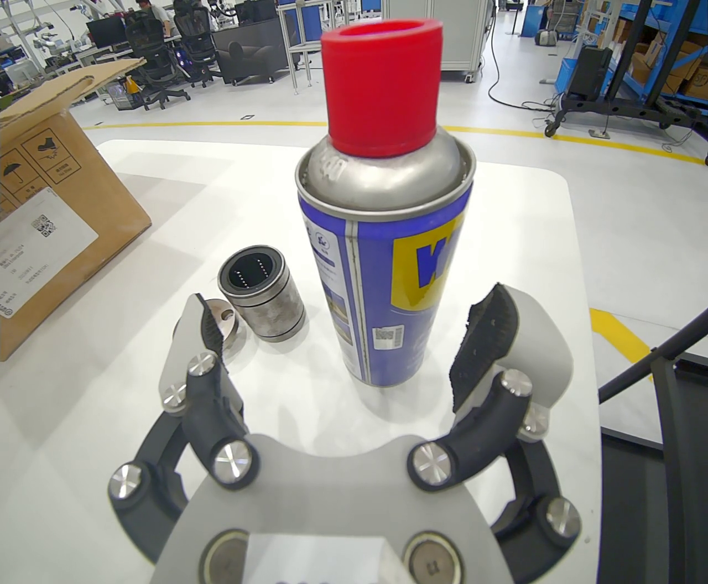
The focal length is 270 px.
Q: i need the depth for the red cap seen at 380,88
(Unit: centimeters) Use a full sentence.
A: From the viewpoint of this photo, the red cap seen at 380,88 is 6.5 centimeters away.
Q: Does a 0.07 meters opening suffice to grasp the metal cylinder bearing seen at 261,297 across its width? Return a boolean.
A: True
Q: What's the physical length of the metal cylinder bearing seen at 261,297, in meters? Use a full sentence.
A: The estimated length of the metal cylinder bearing seen at 261,297 is 0.082 meters.
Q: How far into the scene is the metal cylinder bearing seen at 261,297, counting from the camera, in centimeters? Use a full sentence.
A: In this image, the depth of the metal cylinder bearing seen at 261,297 is roughly 18.3 centimeters.
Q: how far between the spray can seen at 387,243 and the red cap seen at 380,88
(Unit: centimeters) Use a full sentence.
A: Measured point to point, the spray can seen at 387,243 and the red cap seen at 380,88 are 4.1 centimeters apart.
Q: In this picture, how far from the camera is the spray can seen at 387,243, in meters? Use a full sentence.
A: From the viewpoint of this photo, the spray can seen at 387,243 is 0.082 meters away.
